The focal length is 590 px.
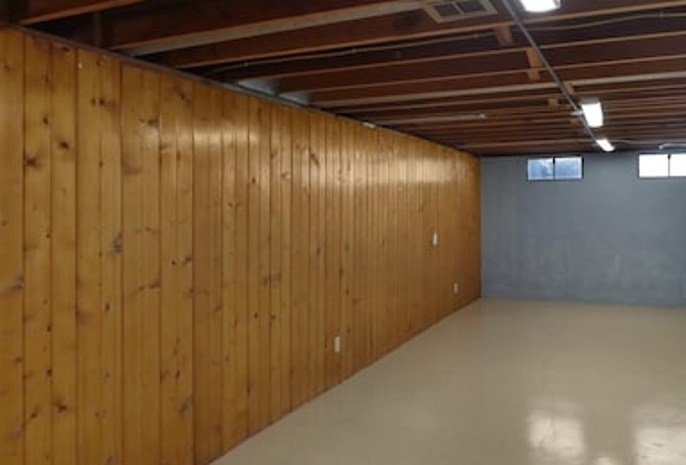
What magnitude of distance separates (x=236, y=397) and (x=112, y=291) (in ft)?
3.76

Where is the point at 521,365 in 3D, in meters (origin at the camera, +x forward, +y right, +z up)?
(5.13, 1.63, -1.21)

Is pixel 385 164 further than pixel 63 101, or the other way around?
pixel 385 164

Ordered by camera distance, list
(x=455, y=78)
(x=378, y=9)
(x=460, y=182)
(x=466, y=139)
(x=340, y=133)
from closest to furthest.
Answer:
1. (x=378, y=9)
2. (x=455, y=78)
3. (x=340, y=133)
4. (x=466, y=139)
5. (x=460, y=182)

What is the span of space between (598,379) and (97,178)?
3937 millimetres

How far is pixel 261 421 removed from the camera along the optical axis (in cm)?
386

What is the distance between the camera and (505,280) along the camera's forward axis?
873cm

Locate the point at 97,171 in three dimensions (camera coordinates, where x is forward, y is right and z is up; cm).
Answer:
(280, -107, 27)

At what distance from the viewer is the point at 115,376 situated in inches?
114

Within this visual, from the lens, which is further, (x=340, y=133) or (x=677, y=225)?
(x=677, y=225)

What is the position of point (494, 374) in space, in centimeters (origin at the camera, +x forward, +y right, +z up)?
(490, 132, -123)

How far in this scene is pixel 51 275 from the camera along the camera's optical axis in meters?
2.61

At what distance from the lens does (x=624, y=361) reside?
5.07m

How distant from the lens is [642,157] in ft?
25.5

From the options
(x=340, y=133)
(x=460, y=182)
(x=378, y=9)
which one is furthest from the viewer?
(x=460, y=182)

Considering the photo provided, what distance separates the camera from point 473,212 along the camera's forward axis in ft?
27.8

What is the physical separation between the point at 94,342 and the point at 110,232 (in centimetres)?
50

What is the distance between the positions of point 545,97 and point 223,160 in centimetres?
228

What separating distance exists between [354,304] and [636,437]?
248 centimetres

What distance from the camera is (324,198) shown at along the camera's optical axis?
15.0 feet

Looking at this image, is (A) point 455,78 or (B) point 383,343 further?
(B) point 383,343

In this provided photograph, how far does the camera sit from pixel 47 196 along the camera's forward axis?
2.59 meters

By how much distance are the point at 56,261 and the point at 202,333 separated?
97 cm
